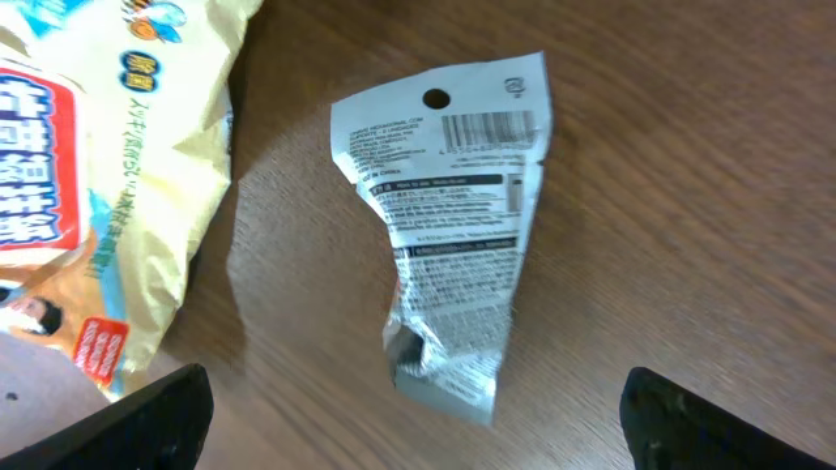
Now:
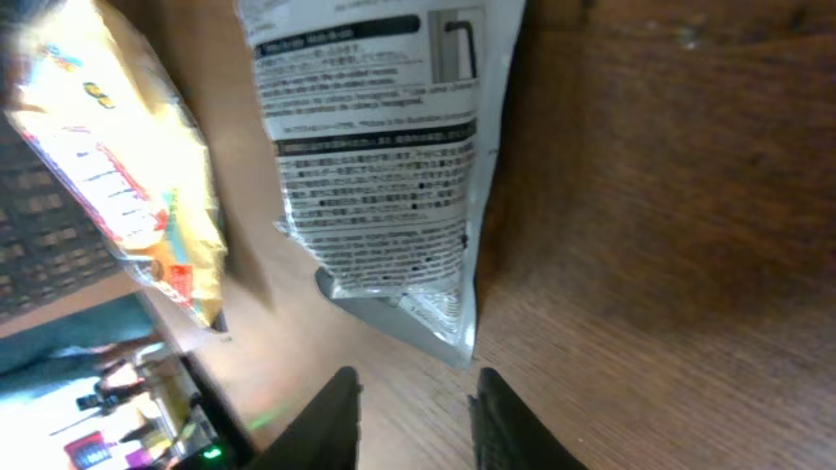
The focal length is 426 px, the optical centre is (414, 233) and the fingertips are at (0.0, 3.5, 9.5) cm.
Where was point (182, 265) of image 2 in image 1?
[110, 320]
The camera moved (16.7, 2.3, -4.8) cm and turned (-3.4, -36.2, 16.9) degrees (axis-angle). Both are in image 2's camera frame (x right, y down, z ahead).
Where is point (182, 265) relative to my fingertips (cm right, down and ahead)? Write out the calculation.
In image 1: (110, 320)
Lens distortion: small
Without the rotation = (110, 320) rotated by (3.4, 36.2, -16.9) degrees = (444, 314)
Disparity in x = 444 - 182 = 262 px
Pixels from centre = 444 - 414 = 30 px
Depth = (focal length * move right - pixels from centre * move ahead) / disparity = (426 * 16.7 - 30 * (-4.8)) / 262 = (7114.2 - (-144)) / 262 = 7258.2 / 262 = 27.7 cm
Right of the camera = (x - centre x) * depth / focal length = (182 - 414) * 27.7 / 426 = -15.1 cm
Down from the camera = (y - centre y) * depth / focal length = (265 - 233) * 27.7 / 426 = 2.1 cm
Offset = (right, down, depth) - fingertips = (-15.1, 2.1, 27.7) - (0.0, 3.5, 9.5) = (-15.1, -1.4, 18.2) cm
Between the fingers? no
